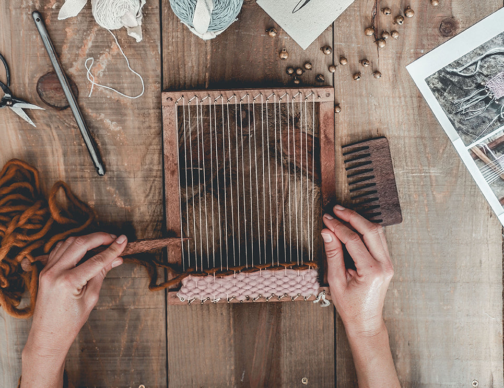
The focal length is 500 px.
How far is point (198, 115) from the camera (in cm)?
61.5
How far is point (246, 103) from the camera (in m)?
0.606
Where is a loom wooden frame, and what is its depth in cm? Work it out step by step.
Position in the image: (227, 94)
Opposite edges: (164, 195), (333, 113)
Apparent size = √((333 - 164)² + (195 - 113)²) = 188 px
Actual size ≈ 23.0 cm
Depth = focal length × actual size / apparent size = 500 × 23.0 / 188 = 61.2 cm
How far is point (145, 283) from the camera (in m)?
0.634
